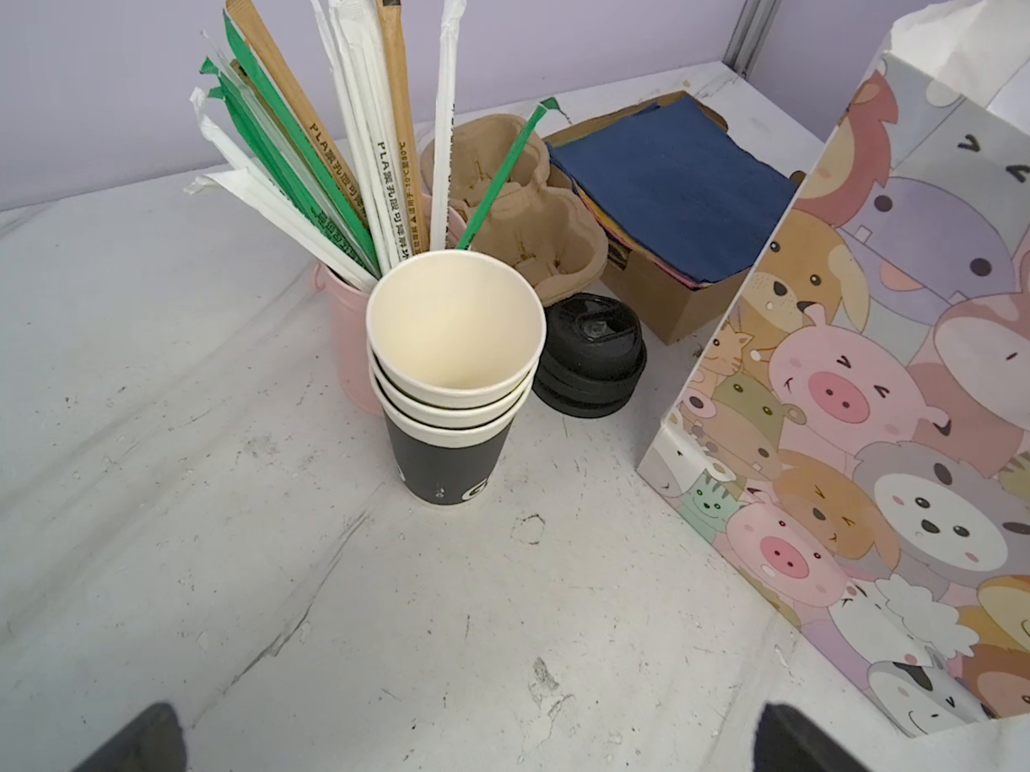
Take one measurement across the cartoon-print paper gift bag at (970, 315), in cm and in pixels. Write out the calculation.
Real size ≈ 30.5 cm
Edge pixels: (970, 0), (970, 722)
Apparent size = 722 - 0 = 722 px
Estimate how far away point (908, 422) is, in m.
0.235
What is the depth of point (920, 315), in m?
0.212
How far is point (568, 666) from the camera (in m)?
0.331
